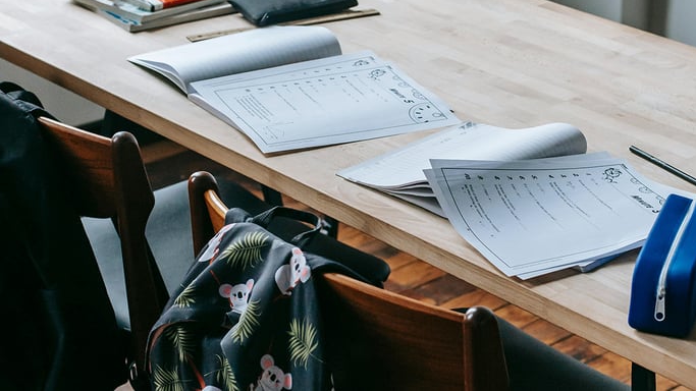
1. What's the depth to the textbook at (297,87)? (in feet) A rough figure will do.
6 feet
2. Nearer to camera: the black pouch at (290,4), or the printed worksheet at (548,210)?
The printed worksheet
3. How far off is the blue pencil case from whoever took this picture? (in feet) A rough figure will do.
5 feet
4. Depth of the pencil from the viewer? (in feet) A rough figure will do.
6 feet
5. If you measured straight from the printed worksheet at (548,210) to the black pouch at (290,4) with a ruler, what would you get? (in feet) A rough figure will do.
2 feet
6. camera to the surface at (390,52) distance pls
(in feet) A rough figure will do.
7 feet
7. Checking: how far is the surface at (239,70) from my camera right now? (in feet) A rough figure will do.
7 feet
